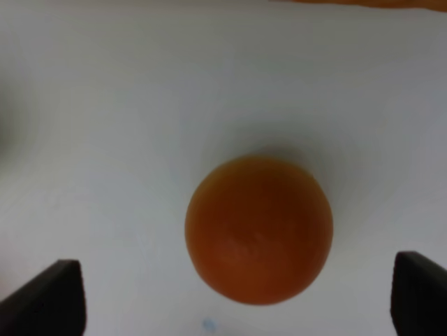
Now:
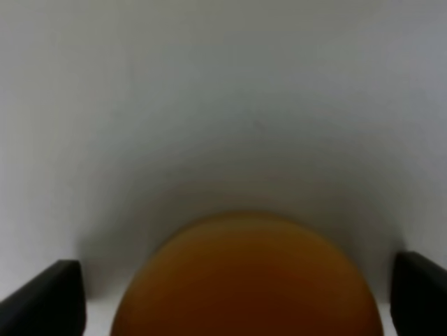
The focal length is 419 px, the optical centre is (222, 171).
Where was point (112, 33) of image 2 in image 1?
[229, 45]
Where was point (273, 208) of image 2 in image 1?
[290, 163]
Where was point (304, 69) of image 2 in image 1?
[327, 90]
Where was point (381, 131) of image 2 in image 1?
[361, 134]
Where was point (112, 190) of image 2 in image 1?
[202, 131]
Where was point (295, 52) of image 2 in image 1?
[324, 79]
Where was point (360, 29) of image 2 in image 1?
[362, 76]
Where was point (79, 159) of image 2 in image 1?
[190, 109]
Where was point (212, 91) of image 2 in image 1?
[274, 89]
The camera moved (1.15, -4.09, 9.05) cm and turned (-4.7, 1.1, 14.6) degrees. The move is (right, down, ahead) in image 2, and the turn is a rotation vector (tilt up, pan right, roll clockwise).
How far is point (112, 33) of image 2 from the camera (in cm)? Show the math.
Match in image 1: (229, 45)
Lens distortion: small
Corrected for the turn = (229, 45) rotated by (4.7, -1.1, -14.6) degrees = (184, 10)
Shift in x = 184 − 112 = 72 px
Pixels from centre = 184 − 222 = -38 px
Depth = (focal length × move right − pixels from centre × move ahead) / shift = (419 × 1.15 − (-38) × 9.05) / 72 = (481.85 − (-343.9)) / 72 = 825.75 / 72 = 11.5 cm
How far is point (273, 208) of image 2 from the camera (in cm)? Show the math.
Match in image 1: (290, 163)
Lens distortion: small
Corrected for the turn = (290, 163) rotated by (4.7, -1.1, -14.6) degrees = (274, 113)
Shift in y = 113 − 208 = -95 px
Pixels from centre = 113 − 171 = -58 px
Depth = (focal length × move down − pixels from centre × move ahead) / shift = (419 × (-4.09) − (-58) × 9.05) / (-95) = (-1713.71 − (-524.9)) / (-95) = -1188.81 / (-95) = 12.5 cm
